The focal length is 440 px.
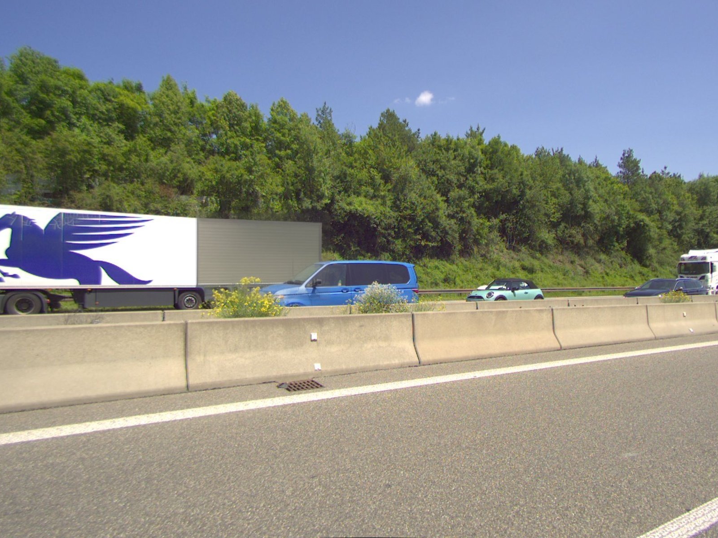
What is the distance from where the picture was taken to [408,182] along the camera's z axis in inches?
1628

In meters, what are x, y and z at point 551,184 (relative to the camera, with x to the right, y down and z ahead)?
(24.19, -10.15, 54.73)

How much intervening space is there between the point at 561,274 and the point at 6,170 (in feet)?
161

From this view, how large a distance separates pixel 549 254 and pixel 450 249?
16369 mm

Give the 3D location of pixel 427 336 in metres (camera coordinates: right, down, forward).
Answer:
(1.18, 1.11, 7.50)

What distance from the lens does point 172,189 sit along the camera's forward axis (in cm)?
3533

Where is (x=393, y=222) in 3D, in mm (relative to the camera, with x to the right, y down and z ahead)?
(3231, -4152, 41108)

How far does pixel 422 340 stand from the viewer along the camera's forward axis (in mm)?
7415

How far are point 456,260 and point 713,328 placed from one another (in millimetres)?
28863

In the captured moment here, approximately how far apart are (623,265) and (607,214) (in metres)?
6.54

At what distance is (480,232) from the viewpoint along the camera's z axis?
45274 mm

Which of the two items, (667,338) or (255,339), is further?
(667,338)

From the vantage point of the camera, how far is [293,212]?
38.8 m

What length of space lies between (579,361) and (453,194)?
1483 inches

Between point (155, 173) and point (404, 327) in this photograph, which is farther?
point (155, 173)

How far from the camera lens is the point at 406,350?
7.07 meters

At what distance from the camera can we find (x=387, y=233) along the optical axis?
131 ft

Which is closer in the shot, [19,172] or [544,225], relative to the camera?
[19,172]

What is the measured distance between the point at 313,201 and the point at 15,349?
1211 inches

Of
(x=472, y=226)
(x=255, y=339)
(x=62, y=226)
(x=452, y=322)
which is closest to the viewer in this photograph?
(x=255, y=339)

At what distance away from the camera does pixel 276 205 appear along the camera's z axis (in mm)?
38185

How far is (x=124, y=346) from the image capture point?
17.3 feet

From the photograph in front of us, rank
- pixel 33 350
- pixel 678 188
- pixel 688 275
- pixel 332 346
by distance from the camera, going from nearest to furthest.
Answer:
pixel 33 350 < pixel 332 346 < pixel 688 275 < pixel 678 188
